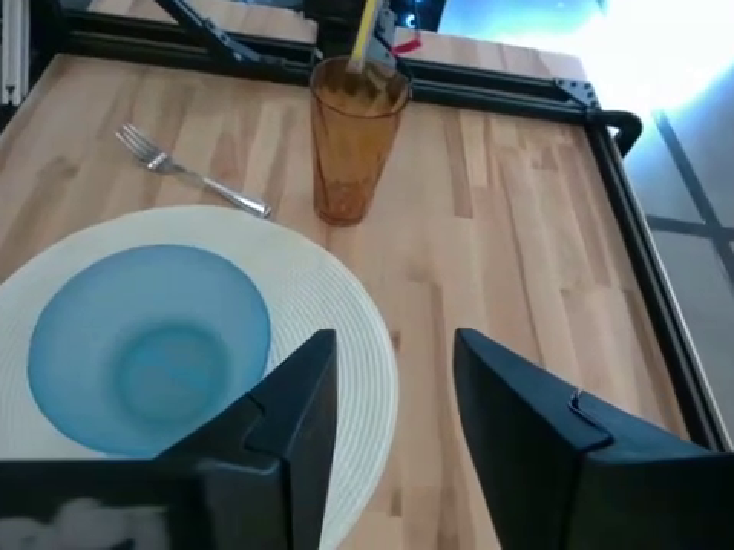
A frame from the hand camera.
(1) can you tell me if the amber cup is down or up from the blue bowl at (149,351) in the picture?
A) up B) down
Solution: A
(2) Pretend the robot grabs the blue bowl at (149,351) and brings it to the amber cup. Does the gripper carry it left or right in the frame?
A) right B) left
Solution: A
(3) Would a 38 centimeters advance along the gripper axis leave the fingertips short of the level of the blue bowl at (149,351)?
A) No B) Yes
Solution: A
